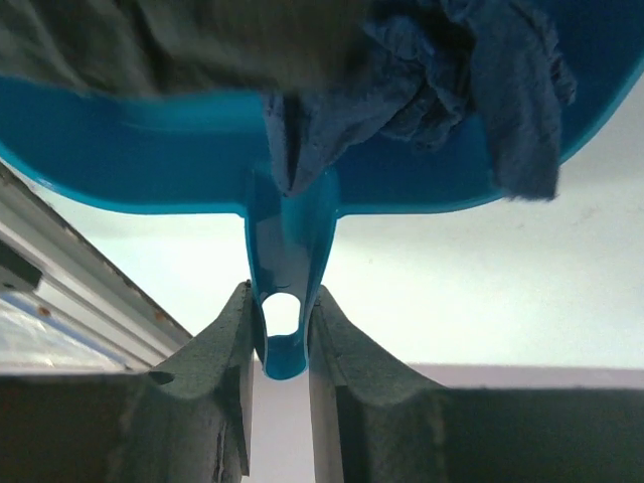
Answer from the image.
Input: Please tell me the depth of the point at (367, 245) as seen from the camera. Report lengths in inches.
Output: 7.5 inches.
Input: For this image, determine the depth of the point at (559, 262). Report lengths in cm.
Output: 19.7 centimetres.
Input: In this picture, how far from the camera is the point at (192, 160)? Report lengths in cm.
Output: 9.7 centimetres.
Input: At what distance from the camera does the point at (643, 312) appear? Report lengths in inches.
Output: 9.5 inches.
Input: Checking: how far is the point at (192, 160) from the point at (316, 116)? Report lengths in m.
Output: 0.032 metres.
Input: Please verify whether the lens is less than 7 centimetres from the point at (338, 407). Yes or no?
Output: Yes.
